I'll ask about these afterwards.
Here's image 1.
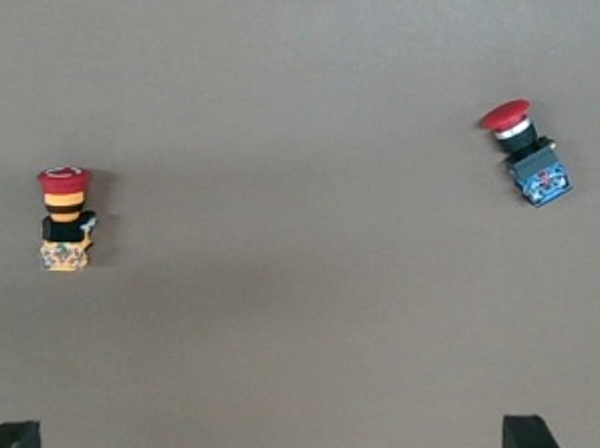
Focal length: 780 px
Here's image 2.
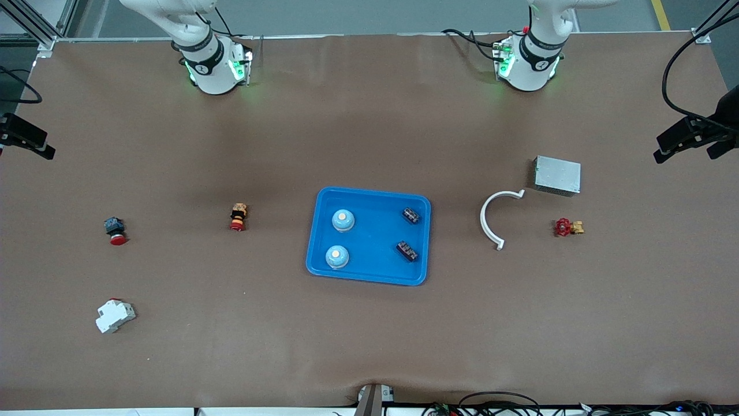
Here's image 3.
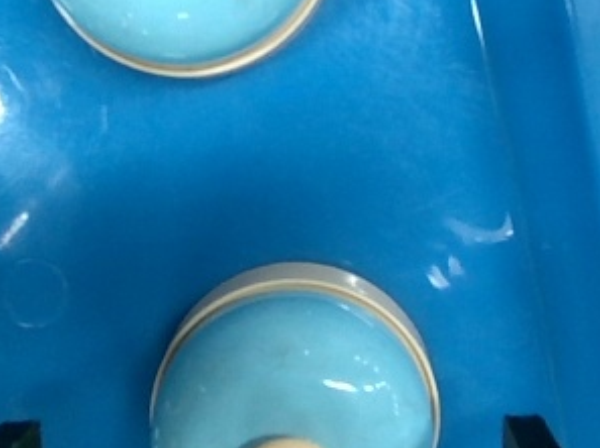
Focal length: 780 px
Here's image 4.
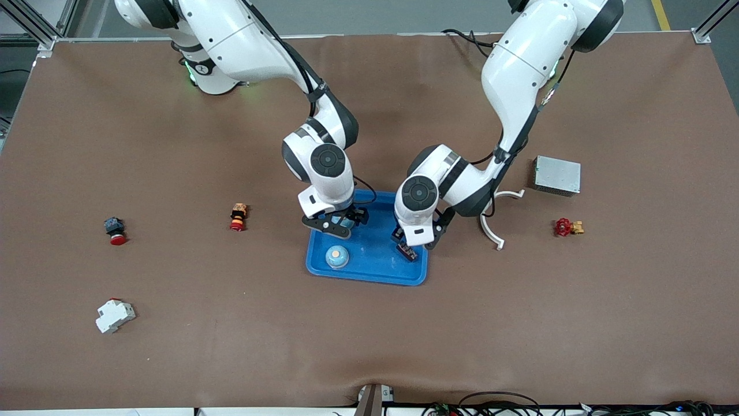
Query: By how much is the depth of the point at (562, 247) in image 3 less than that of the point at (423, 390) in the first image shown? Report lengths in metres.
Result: 0.490
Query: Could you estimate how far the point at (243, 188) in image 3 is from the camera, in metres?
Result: 0.180
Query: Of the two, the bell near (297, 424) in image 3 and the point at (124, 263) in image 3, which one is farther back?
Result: point at (124, 263) in image 3
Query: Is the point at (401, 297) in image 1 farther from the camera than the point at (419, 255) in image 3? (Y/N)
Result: Y.
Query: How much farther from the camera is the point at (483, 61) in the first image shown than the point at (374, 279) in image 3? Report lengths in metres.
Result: 0.414
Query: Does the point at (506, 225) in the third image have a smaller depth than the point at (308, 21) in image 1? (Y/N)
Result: Y.
